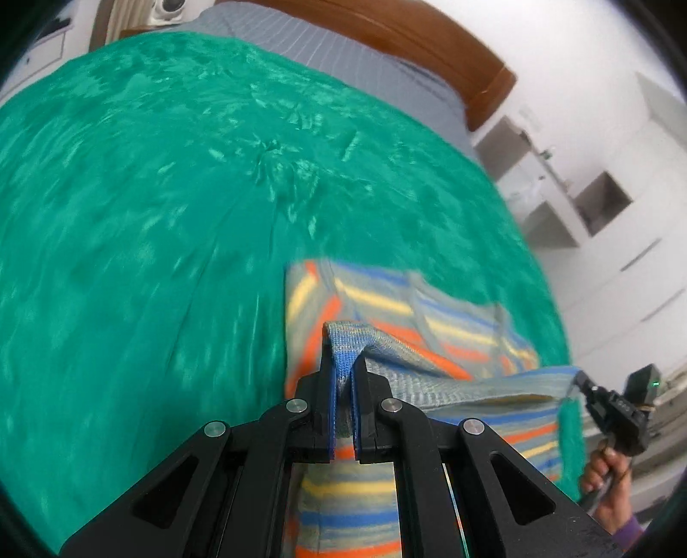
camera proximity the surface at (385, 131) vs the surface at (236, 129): surface at (236, 129)
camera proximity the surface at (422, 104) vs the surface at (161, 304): surface at (161, 304)
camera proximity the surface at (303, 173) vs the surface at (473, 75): surface at (303, 173)
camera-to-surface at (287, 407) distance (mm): 73
